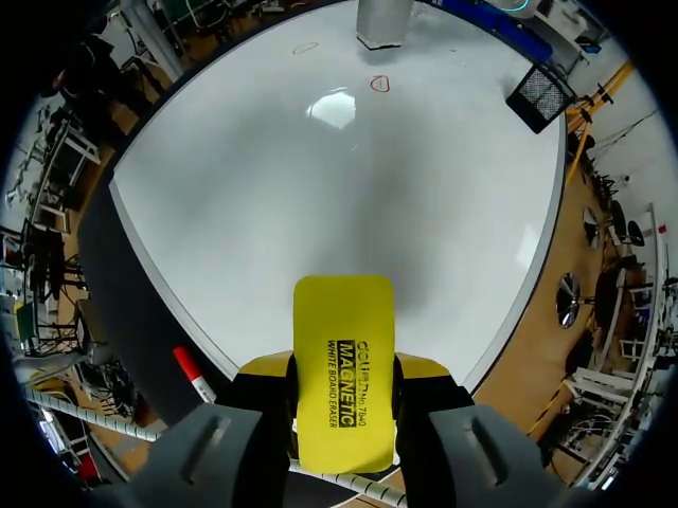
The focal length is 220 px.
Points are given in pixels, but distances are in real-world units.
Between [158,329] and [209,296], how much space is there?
0.300 ft

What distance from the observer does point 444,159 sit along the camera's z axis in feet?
0.629

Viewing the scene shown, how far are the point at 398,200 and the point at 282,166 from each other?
0.368 feet

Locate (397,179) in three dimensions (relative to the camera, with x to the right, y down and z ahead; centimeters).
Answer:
(4.8, -7.2, 18.9)

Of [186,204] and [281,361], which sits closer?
[281,361]

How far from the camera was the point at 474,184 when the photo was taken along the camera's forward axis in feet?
0.617

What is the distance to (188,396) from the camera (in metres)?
0.162

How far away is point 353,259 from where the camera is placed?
0.589ft

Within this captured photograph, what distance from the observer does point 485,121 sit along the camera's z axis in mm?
201

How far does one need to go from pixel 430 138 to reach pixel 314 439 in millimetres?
261

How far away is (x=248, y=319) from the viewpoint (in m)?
0.174

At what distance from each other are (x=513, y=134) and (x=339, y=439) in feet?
1.173

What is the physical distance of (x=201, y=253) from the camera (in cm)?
18.2

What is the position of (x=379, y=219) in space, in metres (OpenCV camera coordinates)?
(0.029, -0.033, 0.184)

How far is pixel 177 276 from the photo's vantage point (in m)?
0.180

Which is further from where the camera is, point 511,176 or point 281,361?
point 511,176

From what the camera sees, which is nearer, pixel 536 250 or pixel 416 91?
pixel 536 250
